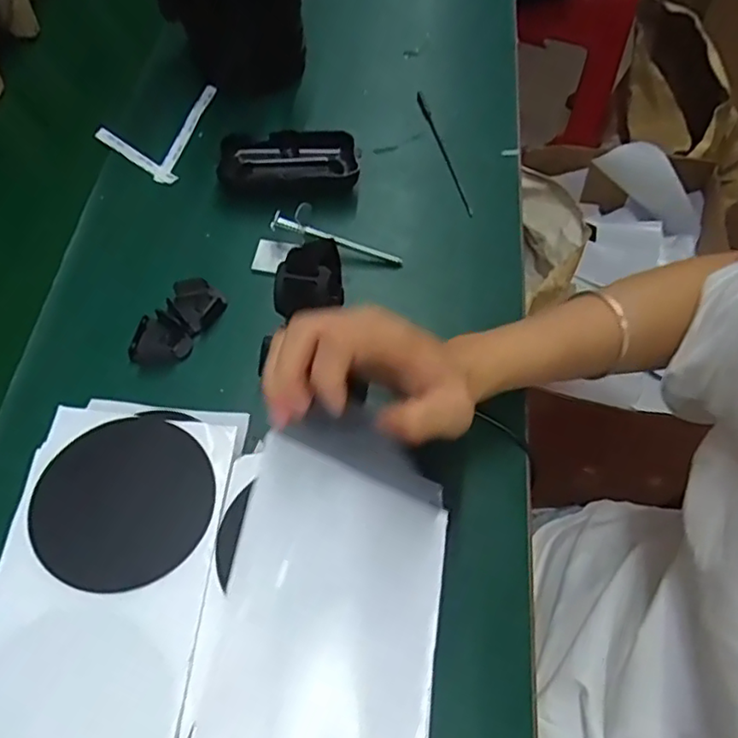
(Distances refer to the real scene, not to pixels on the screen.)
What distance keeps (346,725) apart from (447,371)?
0.566 ft

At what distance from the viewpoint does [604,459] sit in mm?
935

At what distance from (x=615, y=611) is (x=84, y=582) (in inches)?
12.50

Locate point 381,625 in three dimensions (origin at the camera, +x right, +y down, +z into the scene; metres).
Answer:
(0.006, 0.123, 0.295)

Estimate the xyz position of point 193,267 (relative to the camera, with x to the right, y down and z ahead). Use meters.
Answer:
(-0.131, -0.076, 0.460)

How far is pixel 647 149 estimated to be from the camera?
40.17 inches

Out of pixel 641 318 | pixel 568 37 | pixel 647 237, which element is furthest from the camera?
pixel 568 37

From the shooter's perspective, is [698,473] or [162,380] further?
[162,380]

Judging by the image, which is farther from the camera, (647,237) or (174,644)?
(647,237)

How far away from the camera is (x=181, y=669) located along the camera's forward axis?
0.297 m

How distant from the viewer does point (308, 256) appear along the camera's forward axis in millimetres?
384

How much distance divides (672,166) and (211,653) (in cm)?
105.1

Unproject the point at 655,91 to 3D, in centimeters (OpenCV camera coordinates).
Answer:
(56.0, -54.2, 120.6)

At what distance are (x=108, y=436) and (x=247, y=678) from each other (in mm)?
156

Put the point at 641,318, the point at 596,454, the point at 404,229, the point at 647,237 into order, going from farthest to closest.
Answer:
the point at 647,237, the point at 596,454, the point at 404,229, the point at 641,318

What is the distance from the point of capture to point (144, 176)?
51.5 centimetres

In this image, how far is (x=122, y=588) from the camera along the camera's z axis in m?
0.312

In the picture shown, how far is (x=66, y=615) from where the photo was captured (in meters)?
0.306

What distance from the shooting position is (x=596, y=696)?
37.3cm

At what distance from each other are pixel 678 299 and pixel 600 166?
0.747 metres

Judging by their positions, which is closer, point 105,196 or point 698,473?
point 698,473

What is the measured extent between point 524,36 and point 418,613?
1.438 m

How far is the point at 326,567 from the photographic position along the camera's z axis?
30.1cm
